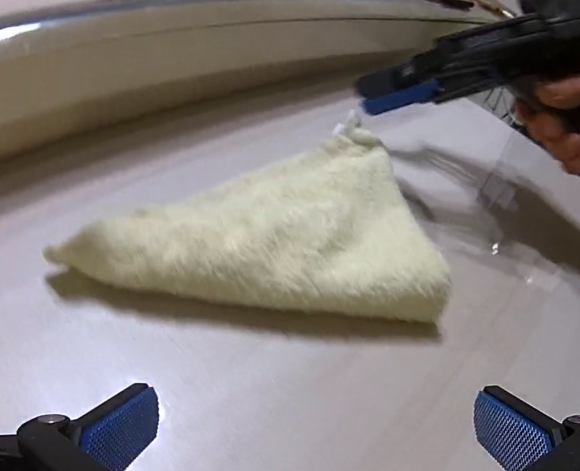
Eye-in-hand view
- Depth to pixel (360, 80), please.
- 35.0 cm
- How far is pixel (314, 162) from me, looking through this camera?
- 34.3 cm
- Does pixel (176, 159) lie beyond 20 cm of the camera?
- yes
- What's the z-distance of pixel (303, 52) from the camera?
- 42.3 cm
- depth from camera for pixel (227, 375)
- 20.8 cm
- Pixel (348, 102) is how far from the camera?
- 44.7 cm
- What's the range from the camera to pixel (190, 373)?
- 20.4 cm
- How far do you reckon pixel (190, 373) is from pixel (303, 52)?
- 31.7 cm
